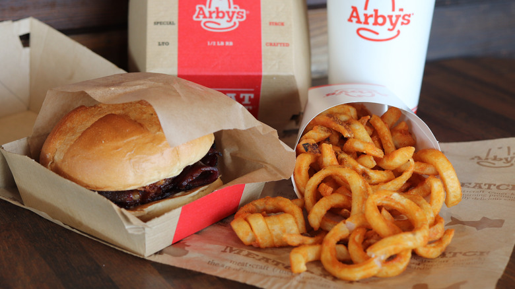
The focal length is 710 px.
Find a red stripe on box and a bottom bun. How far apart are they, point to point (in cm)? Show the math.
Red stripe on box: pixel (208, 210), depth ~ 43.4 cm
Bottom bun: pixel (172, 202), depth ~ 42.4 cm
Offset across the image ~ 2.1 cm
Depth offset = 43.4 - 42.4 = 1.0 cm
Total distance = sqrt(offset across the image**2 + depth offset**2) = sqrt(2.1**2 + 1.0**2) = 2.3 cm
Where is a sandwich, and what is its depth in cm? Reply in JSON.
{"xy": [131, 158], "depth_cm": 41.1}
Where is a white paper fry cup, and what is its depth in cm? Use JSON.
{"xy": [372, 103], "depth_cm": 52.3}
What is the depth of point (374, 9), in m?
0.501
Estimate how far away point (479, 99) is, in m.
0.654
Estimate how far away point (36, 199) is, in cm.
43.7
